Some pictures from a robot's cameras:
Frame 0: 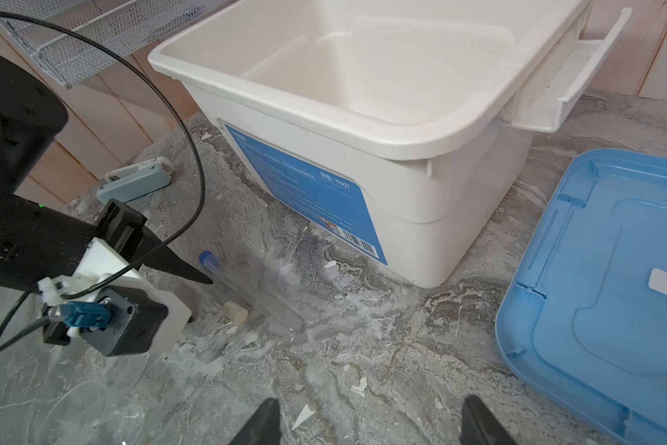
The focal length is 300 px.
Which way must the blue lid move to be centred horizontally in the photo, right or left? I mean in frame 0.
Left
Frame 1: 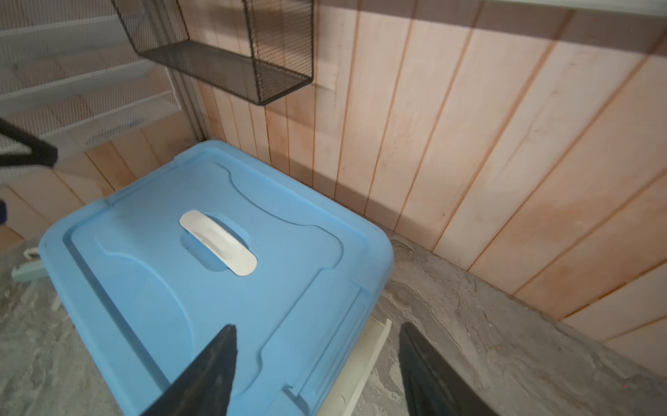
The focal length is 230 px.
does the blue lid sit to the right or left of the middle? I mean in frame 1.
Left
